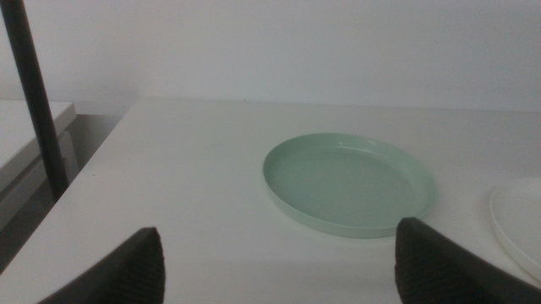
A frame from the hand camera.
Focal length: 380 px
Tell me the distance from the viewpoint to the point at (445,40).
That's 581 millimeters.
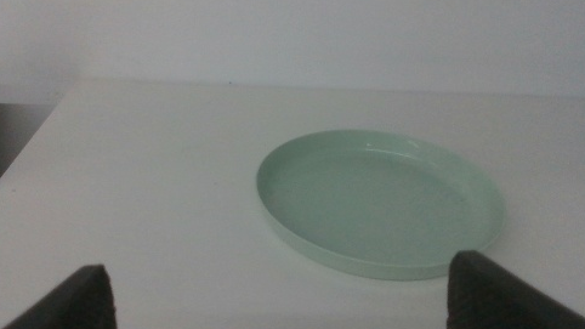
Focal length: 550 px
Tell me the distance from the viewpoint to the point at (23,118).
That's 634 millimeters.
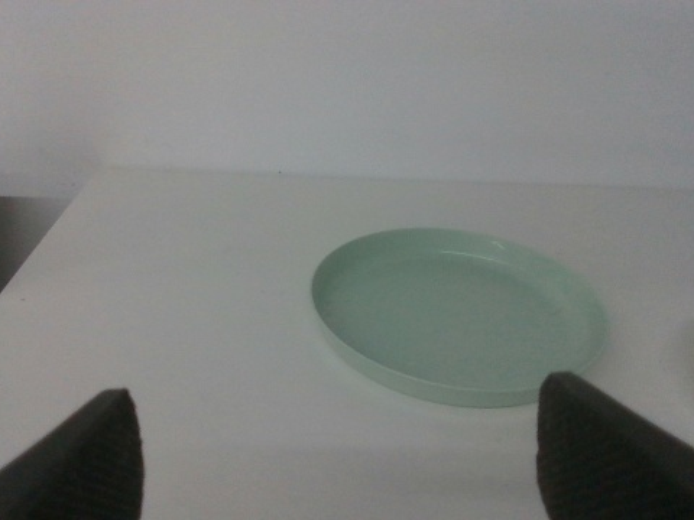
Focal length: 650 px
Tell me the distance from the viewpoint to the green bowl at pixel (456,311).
That's 432 millimeters.
